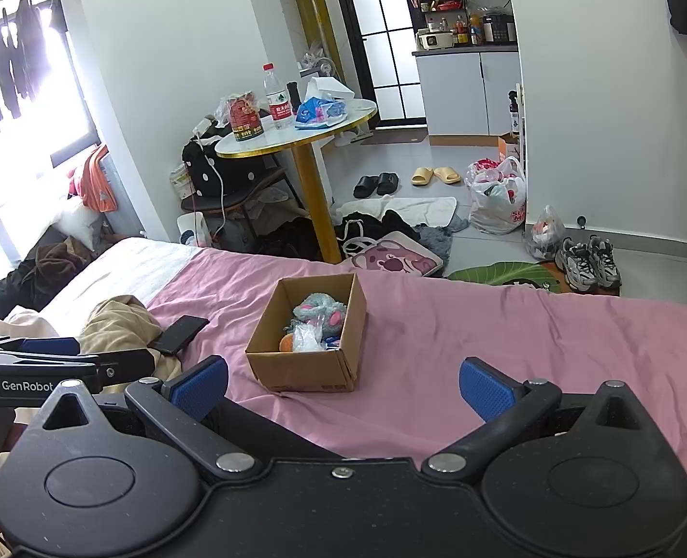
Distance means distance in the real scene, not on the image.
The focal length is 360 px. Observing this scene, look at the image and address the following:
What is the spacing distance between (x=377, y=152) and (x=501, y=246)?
1.615 meters

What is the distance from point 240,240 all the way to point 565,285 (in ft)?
4.503

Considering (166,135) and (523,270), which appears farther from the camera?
(166,135)

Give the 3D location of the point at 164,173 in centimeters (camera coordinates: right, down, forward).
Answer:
(-87.2, -51.4, 154.7)

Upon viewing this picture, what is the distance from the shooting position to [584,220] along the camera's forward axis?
4.100 ft

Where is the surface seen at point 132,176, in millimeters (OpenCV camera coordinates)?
(-1025, -496, 1478)

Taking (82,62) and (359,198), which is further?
(359,198)

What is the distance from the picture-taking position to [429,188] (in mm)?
2010

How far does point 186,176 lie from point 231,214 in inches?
13.69

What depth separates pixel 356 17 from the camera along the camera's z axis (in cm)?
256.4

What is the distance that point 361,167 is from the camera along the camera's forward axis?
2545 millimetres

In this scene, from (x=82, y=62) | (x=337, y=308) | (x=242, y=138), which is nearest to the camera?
(x=337, y=308)

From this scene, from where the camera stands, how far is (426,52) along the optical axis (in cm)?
212.9

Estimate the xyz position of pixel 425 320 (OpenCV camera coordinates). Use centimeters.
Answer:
(14.5, 7.2, 61.9)

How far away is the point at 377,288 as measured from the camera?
0.713 m

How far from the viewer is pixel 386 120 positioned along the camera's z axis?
315.2 cm

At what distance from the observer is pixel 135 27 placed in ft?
3.878

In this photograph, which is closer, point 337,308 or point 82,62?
point 337,308

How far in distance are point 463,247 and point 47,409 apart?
1580mm

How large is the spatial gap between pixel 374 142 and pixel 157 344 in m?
2.765

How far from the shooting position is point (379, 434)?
44.6 cm

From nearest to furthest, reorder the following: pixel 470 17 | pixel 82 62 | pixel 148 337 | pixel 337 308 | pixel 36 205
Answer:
pixel 337 308
pixel 148 337
pixel 82 62
pixel 36 205
pixel 470 17

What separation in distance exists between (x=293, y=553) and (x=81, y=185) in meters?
2.586
